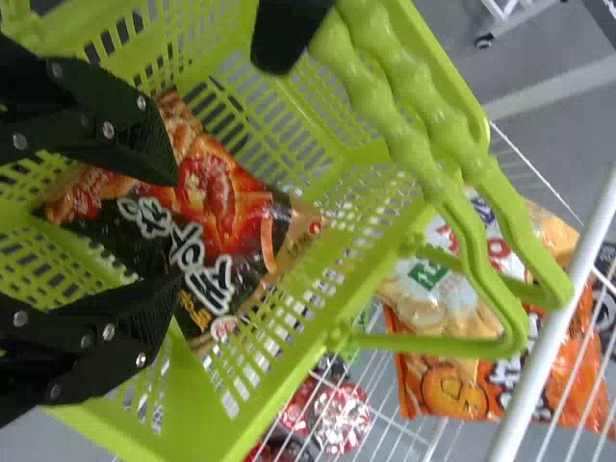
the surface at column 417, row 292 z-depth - 40.5 centimetres
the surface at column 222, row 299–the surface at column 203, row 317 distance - 2.3 centimetres
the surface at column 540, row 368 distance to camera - 20.6 centimetres
